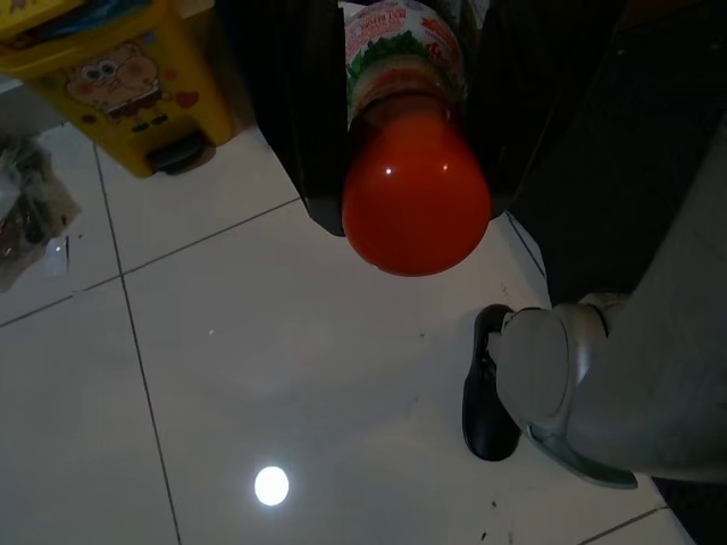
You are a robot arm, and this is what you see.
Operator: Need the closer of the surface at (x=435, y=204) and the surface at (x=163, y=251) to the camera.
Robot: Of the surface at (x=163, y=251) and the surface at (x=435, y=204), the one nearer the lens is the surface at (x=435, y=204).
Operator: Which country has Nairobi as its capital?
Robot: Nairobi is the capital of Kenya.
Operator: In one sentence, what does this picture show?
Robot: A dark gripper holds a container with a rounded red-orange cap above a pale tiled floor.
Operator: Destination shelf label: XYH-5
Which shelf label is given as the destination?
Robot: XYH-5
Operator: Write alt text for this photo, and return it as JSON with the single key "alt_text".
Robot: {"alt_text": "View down past a gripper holding a red-capped container, with a tiled floor and a yellow cartoon bin below."}
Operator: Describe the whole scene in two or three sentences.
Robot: The camera looks down on a light tiled floor with dark joint lines and a bright round reflection. Dark gripper jaws hold a container with a shiny red-orange cap at the top. A yellow bin with a cartoon character stands at the upper left near a clear plastic bag, and a person's foot in dark footwear is at the right.
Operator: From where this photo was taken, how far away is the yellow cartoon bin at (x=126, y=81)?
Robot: The depth of the yellow cartoon bin at (x=126, y=81) is 54 centimetres.
